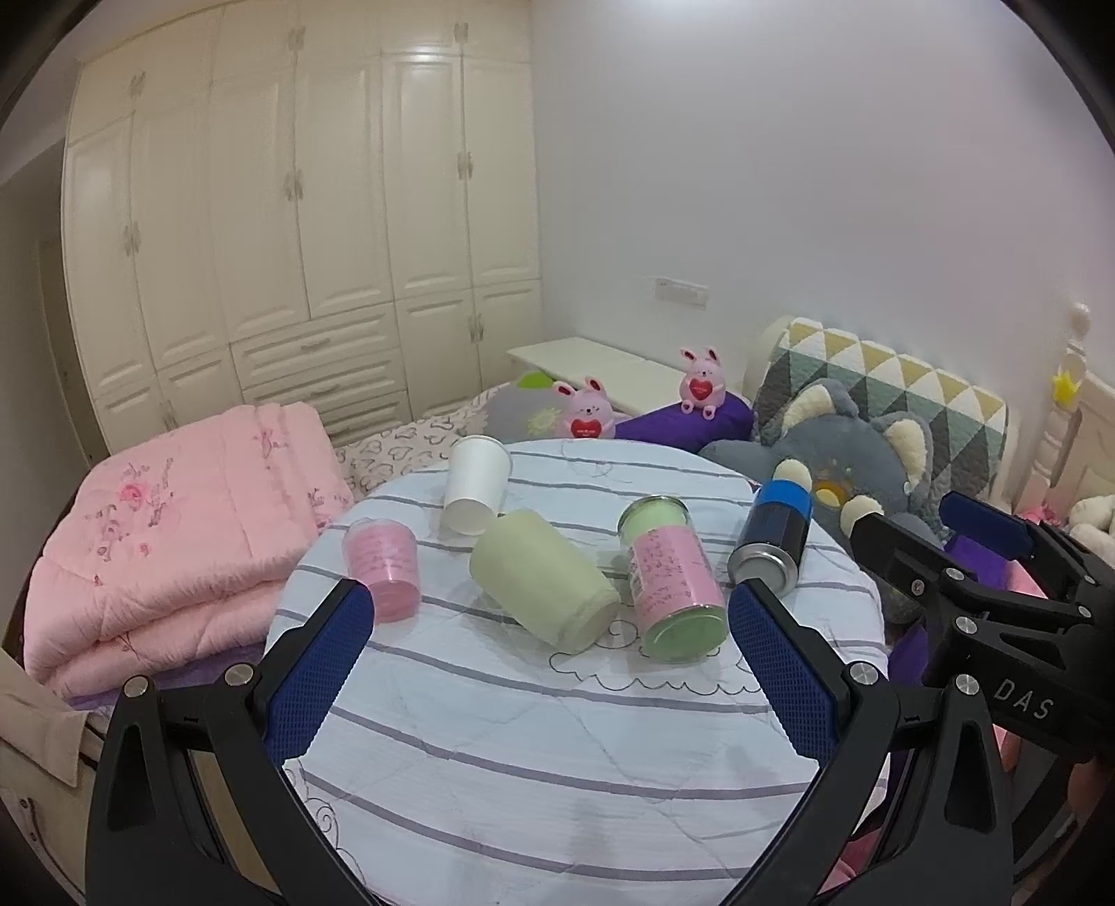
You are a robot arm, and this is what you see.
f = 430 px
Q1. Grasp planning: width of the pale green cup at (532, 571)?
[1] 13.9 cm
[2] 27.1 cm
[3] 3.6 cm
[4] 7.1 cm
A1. [4]

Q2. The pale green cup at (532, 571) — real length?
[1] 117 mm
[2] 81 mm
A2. [1]

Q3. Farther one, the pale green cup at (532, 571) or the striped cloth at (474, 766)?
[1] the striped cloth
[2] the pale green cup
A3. [2]

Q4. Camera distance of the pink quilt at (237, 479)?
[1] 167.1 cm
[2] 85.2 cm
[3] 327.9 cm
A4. [2]

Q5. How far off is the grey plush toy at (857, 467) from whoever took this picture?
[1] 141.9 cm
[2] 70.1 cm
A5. [2]

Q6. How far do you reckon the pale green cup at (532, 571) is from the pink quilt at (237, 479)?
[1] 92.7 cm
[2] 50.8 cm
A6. [1]

